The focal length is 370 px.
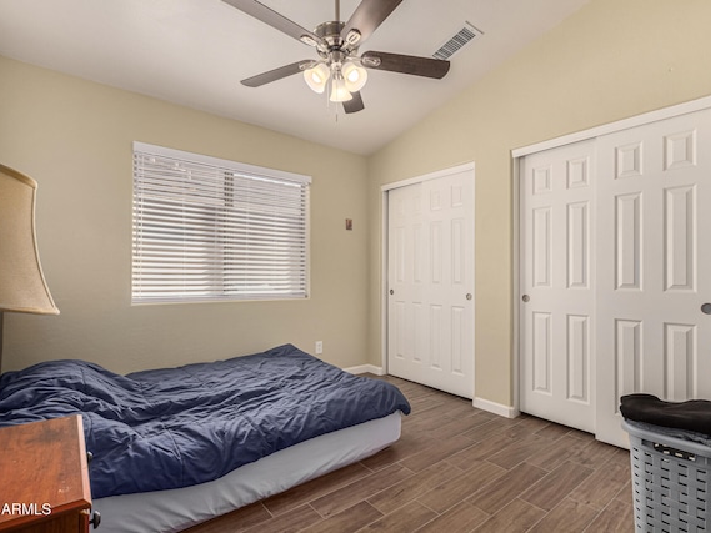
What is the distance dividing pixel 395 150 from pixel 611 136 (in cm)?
209

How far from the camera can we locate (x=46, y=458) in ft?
3.24

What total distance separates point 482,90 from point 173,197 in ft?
9.26

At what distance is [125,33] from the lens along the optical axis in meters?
2.39

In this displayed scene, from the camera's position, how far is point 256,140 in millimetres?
3595

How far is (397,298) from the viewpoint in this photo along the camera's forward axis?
411 centimetres

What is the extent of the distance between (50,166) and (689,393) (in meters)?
4.40

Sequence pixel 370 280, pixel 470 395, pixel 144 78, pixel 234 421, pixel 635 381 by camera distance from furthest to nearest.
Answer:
pixel 370 280 → pixel 470 395 → pixel 144 78 → pixel 635 381 → pixel 234 421

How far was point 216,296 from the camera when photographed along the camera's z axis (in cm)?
339

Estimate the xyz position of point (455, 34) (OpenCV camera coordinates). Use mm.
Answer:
(727, -1688, 2660)

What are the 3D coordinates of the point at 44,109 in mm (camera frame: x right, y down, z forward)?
(-2173, -1102, 2618)

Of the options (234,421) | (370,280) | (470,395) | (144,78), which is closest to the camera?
(234,421)

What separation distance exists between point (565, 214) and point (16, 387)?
360cm

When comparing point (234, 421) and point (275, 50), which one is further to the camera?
point (275, 50)

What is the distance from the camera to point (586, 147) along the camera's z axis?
265 centimetres

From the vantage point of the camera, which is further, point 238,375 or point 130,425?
point 238,375

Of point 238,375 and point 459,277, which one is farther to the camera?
point 459,277

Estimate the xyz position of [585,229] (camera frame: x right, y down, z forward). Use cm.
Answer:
(168, -28, 266)

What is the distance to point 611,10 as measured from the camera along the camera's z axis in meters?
2.45

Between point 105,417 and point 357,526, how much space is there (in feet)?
4.55

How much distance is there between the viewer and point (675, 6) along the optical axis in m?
2.19

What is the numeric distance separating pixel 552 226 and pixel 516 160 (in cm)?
63

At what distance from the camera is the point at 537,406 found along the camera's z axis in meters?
2.92
